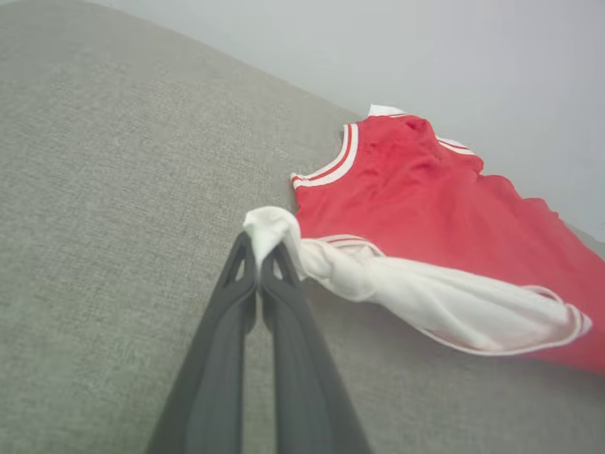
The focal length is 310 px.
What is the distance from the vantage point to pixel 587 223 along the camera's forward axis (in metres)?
0.73

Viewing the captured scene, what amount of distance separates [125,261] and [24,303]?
4.3cm

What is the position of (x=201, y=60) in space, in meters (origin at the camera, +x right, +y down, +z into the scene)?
(-0.109, -0.180, 0.317)

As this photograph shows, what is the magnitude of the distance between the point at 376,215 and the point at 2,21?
14.56 inches

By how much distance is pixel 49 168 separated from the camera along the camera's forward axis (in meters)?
0.16

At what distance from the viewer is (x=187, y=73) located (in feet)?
0.93

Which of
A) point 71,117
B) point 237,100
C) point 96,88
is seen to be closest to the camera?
point 71,117

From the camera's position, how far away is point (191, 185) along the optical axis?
0.19 metres

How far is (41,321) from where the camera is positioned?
0.12m

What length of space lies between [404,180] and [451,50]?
355 mm

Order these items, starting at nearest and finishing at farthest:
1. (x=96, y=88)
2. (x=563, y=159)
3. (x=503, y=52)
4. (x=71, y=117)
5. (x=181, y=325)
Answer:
(x=181, y=325) < (x=71, y=117) < (x=96, y=88) < (x=503, y=52) < (x=563, y=159)

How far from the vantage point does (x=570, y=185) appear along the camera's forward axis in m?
0.67

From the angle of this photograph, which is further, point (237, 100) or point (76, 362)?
point (237, 100)

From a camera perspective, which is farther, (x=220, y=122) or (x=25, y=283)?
(x=220, y=122)

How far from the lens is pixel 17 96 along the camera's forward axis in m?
0.18

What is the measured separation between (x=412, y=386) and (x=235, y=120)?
0.23 metres

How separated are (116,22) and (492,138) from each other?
2.084 ft

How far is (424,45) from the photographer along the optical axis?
0.50 metres

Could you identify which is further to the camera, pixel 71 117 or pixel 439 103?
pixel 439 103

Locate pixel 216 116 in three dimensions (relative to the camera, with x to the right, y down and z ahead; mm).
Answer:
(-72, -94, 252)

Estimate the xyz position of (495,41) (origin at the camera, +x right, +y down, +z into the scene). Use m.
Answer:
(0.302, -0.291, 0.493)

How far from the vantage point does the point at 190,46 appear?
33.0 cm

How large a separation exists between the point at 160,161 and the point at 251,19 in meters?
0.41
